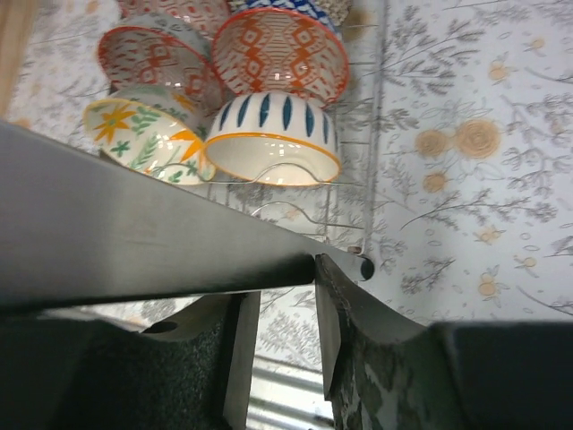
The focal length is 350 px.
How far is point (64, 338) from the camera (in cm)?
3.4
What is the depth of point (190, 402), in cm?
5.8
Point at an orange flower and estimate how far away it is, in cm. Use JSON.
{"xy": [112, 120], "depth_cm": 29.4}
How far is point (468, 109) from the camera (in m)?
0.335
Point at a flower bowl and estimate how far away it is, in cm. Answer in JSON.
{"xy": [271, 138], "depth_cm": 24.8}
